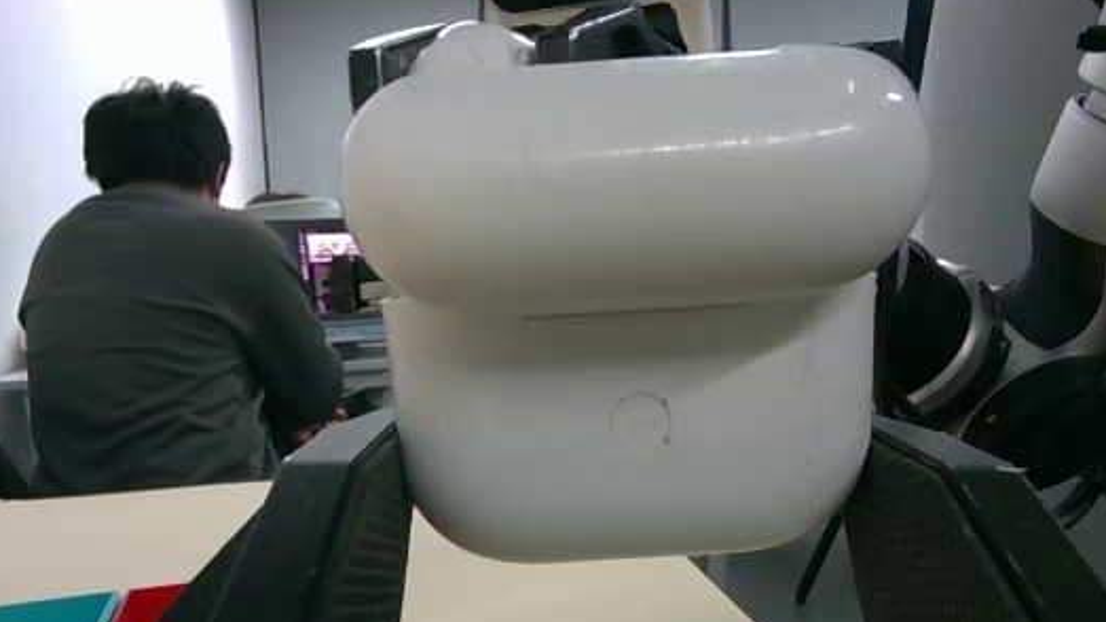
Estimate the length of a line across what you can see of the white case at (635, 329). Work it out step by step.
Actual size: about 4.9 cm
Edge pixels: (634, 63), (637, 556)
Apparent size = sqrt((637 - 634)^2 + (556 - 63)^2) = 493 px
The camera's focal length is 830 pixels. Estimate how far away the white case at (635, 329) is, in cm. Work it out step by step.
Depth = focal length * actual size / apparent size = 830 * 4.9 / 493 = 8.2 cm
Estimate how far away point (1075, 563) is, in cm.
6.4
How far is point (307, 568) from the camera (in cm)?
6.7
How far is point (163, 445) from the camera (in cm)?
104.6
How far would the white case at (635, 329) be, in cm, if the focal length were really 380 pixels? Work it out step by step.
Depth = focal length * actual size / apparent size = 380 * 4.9 / 493 = 3.8 cm
